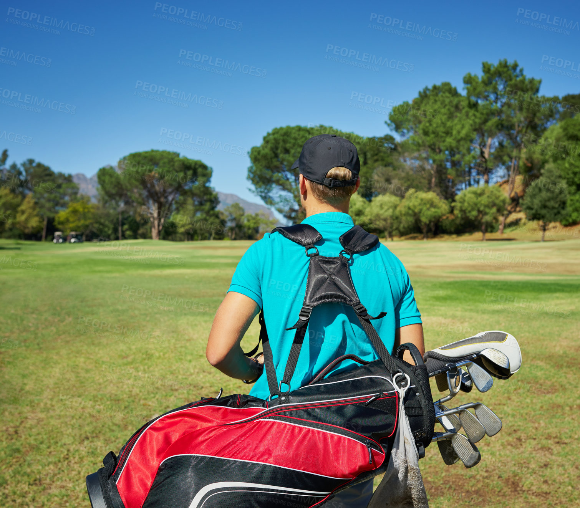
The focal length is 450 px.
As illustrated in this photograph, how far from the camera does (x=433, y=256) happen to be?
3102cm

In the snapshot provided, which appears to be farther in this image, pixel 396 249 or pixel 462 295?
pixel 396 249

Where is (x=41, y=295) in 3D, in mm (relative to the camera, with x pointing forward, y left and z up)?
(13648, 7541, -1246)

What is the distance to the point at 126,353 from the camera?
7.33m

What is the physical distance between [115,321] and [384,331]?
9126 mm

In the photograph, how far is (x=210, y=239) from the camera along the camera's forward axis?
2729 inches

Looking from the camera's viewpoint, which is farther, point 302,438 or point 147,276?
point 147,276

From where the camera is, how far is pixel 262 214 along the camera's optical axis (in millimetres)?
67375

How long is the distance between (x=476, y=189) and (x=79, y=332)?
1988 inches

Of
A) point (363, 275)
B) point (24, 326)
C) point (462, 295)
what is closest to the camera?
point (363, 275)

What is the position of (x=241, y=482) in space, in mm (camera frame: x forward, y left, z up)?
(1279, 138, -651)

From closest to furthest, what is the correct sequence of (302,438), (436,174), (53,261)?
(302,438) → (53,261) → (436,174)

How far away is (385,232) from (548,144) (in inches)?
839

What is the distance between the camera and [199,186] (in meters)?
68.2

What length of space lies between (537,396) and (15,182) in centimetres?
7309

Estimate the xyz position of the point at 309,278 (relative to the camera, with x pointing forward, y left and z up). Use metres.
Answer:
(1.57, -0.07, -0.08)

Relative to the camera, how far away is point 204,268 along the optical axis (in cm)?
2322

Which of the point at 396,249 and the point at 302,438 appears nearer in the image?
the point at 302,438

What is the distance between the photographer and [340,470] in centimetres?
138

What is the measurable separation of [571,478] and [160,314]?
29.2 feet

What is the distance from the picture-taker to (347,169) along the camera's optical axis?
70.5 inches

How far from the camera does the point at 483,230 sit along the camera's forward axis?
163 ft

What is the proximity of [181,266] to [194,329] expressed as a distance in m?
16.2
